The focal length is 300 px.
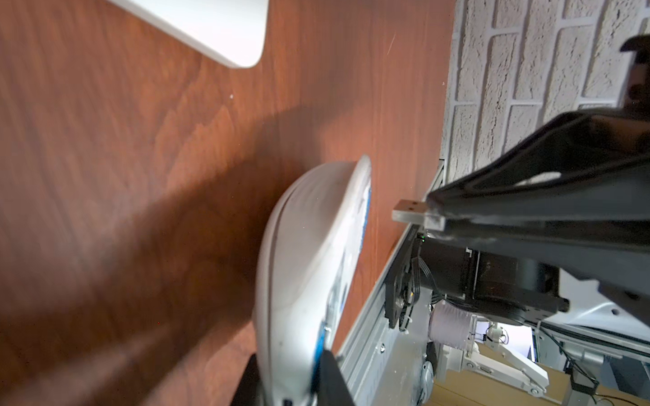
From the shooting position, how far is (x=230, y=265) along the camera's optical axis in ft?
0.36

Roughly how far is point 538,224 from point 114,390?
0.14 metres

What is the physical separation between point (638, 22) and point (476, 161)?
0.27 meters

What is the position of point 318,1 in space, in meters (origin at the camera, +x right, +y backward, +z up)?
(-0.003, -0.136, 0.088)

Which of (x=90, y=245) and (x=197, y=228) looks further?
(x=197, y=228)

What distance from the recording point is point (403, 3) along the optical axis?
25.2 cm

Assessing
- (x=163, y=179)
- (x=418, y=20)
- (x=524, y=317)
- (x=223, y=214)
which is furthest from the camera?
(x=524, y=317)

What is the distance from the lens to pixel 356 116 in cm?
19.9

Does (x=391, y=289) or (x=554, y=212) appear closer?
(x=554, y=212)

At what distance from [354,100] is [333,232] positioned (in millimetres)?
111

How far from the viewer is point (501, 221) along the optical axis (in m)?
0.12

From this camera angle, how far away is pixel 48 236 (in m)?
0.06

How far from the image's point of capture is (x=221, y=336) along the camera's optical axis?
112mm

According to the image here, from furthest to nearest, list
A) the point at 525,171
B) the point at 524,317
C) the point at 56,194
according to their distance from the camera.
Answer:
the point at 524,317 > the point at 525,171 > the point at 56,194

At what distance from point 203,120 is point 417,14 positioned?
0.29 m

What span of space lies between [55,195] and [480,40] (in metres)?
0.64

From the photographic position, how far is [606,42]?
0.49 metres

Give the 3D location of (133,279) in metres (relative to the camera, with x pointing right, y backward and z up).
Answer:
(-0.051, -0.077, -0.019)

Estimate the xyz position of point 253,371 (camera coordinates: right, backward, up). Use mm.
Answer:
(-21, -86, -44)

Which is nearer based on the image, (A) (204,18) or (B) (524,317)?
(A) (204,18)

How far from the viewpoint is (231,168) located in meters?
0.10

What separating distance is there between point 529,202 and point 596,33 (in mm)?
549

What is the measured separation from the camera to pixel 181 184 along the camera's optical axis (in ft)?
0.28
